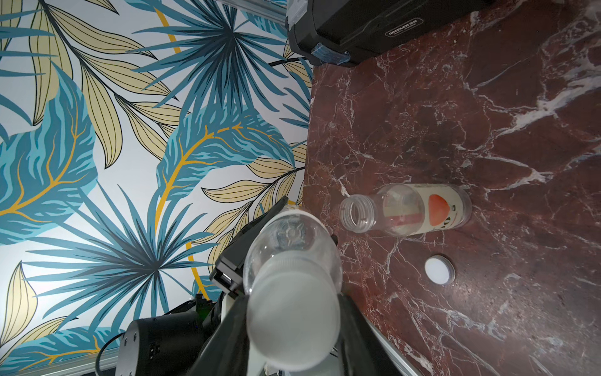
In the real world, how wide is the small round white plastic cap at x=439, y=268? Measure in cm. 4.0 centimeters or so.
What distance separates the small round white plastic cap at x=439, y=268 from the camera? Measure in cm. The depth is 33.3 centimeters.
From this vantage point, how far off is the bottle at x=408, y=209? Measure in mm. About 251 millimeters.
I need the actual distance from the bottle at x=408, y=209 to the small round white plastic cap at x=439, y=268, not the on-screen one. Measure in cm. The distance is about 15.6 centimeters.
